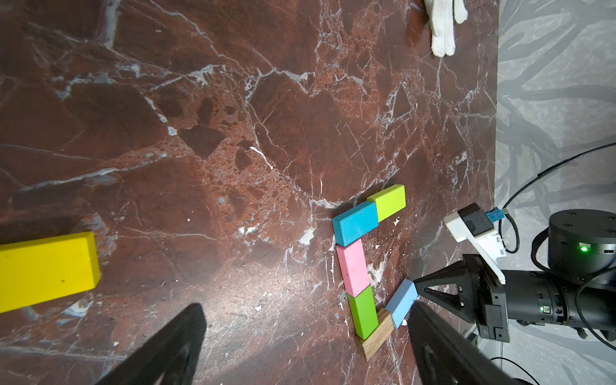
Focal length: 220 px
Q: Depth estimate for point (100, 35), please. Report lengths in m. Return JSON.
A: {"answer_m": 0.132}
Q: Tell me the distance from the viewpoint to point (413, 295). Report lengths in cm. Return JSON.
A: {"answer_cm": 33.0}
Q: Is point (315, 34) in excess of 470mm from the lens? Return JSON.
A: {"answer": false}
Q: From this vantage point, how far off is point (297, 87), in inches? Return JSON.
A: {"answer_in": 8.3}
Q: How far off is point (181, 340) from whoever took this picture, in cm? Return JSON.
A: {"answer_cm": 7.9}
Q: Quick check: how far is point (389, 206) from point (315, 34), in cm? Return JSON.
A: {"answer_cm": 20.5}
